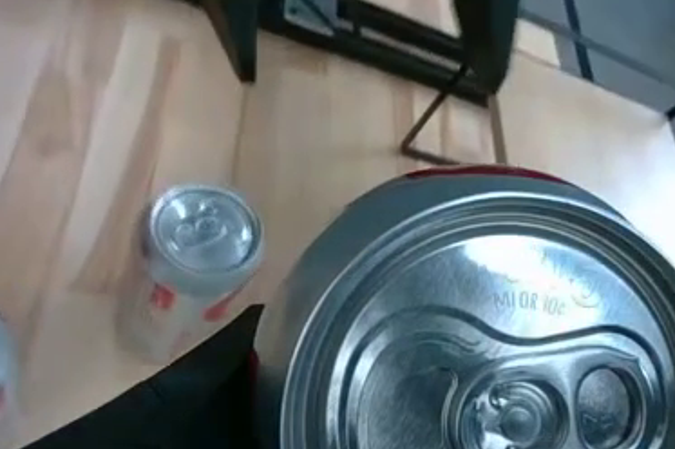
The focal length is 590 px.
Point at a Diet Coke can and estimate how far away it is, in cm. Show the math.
Pixel: (199, 250)
Endpoints: (136, 259), (239, 289)
Span in the image = √((239 − 136)² + (289 − 259)²) = 107 px
Actual span ≈ 4.9 cm
Depth = focal length × actual span ÷ span in the image = 590 × 4.9 ÷ 107 = 27.0 cm
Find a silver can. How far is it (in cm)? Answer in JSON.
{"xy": [493, 372], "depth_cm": 7.0}
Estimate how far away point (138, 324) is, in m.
0.326
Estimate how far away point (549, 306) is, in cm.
7.3
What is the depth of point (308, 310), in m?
0.071
